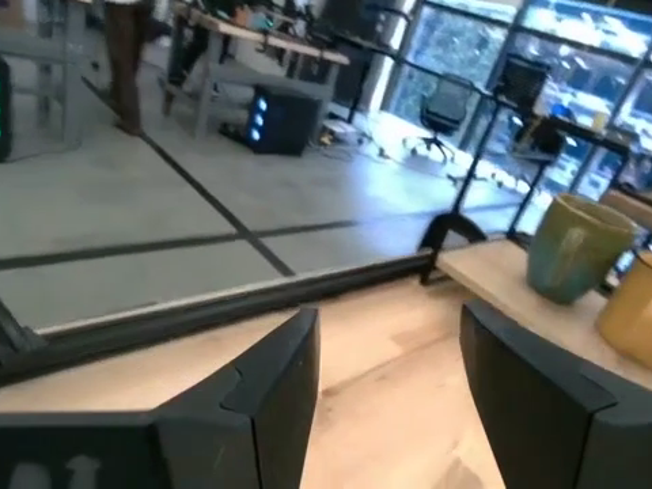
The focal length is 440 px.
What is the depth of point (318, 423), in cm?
31.7
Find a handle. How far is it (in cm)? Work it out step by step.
Location: (568, 250)
Opposite edges: (552, 287), (578, 229)
Size in pixels = √((578 - 552)² + (287 - 229)²) = 64 px
Real size ≈ 7.2 cm
Distance = focal length × real size / size in pixels = 440 × 7.2 / 64 = 49.5 cm
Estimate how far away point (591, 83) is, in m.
3.75
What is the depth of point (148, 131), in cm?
305.9
